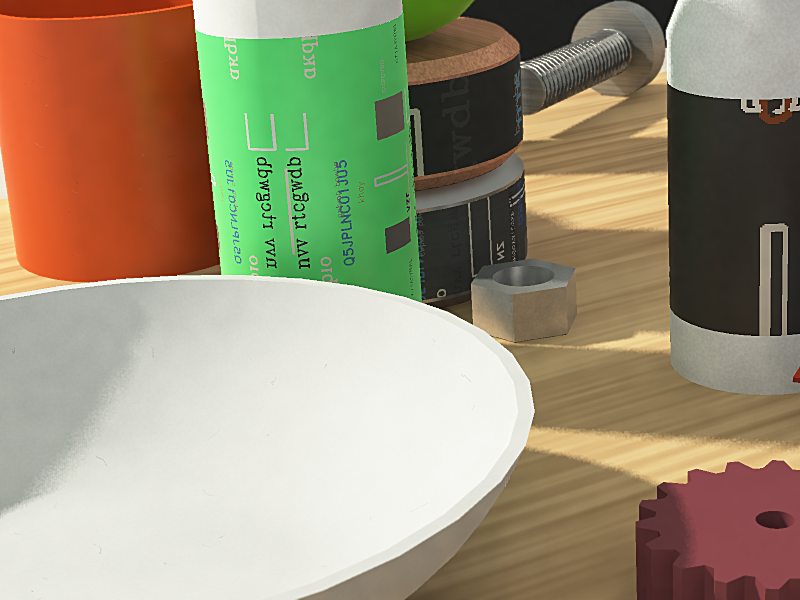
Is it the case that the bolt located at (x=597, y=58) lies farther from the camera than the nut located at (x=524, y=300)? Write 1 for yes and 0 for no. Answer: 1
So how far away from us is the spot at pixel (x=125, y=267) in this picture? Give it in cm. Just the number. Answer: 50.7
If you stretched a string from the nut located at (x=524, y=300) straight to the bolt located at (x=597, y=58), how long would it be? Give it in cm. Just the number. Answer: 25.0
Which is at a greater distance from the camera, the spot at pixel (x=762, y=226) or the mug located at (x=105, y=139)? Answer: mug located at (x=105, y=139)
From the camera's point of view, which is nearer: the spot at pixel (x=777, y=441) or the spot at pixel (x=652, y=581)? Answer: spot at pixel (x=652, y=581)
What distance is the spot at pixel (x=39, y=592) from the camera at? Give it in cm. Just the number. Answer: 32.1
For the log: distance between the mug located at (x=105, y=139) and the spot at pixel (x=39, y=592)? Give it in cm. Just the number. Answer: 20.2
